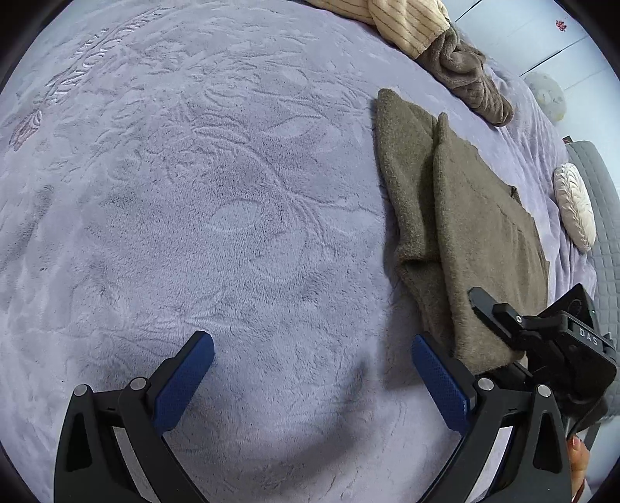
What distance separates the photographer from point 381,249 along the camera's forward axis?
0.155m

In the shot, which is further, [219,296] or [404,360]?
[404,360]

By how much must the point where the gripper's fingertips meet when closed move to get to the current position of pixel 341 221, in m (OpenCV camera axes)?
(0.018, -0.061, 0.014)

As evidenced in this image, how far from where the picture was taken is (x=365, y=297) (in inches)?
5.67

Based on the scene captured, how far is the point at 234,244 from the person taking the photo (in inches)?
4.58

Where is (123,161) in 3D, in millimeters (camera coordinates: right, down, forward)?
(-106, -58, 94)

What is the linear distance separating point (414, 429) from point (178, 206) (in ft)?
0.718

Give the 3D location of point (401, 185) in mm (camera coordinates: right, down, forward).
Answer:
(67, -59, 163)

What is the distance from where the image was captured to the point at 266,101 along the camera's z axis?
13.5 cm

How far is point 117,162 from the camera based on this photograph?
93mm

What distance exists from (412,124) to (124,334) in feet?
0.840

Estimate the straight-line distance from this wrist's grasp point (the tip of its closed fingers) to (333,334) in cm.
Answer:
1.4

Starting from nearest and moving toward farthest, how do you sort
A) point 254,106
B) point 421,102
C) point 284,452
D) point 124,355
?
point 124,355 → point 284,452 → point 254,106 → point 421,102

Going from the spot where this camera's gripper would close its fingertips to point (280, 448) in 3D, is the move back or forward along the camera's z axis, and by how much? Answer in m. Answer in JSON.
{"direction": "back", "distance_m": 0.027}

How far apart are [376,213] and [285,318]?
0.093 meters

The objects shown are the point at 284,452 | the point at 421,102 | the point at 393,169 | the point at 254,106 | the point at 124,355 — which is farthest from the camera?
the point at 421,102

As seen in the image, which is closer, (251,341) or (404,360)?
(251,341)

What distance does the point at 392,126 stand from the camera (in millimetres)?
164

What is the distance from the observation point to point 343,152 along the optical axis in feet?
0.506

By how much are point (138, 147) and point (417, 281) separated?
193 millimetres

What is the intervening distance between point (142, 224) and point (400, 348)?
17.3 centimetres

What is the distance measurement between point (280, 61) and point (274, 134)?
9.3cm

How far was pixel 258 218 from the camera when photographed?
0.123 m

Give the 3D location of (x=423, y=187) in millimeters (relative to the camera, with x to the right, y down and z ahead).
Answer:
(90, -61, 171)

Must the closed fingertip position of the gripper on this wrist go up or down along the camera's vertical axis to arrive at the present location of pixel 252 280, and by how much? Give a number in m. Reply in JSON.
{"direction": "up", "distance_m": 0.027}

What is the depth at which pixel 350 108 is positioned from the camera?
0.546 feet
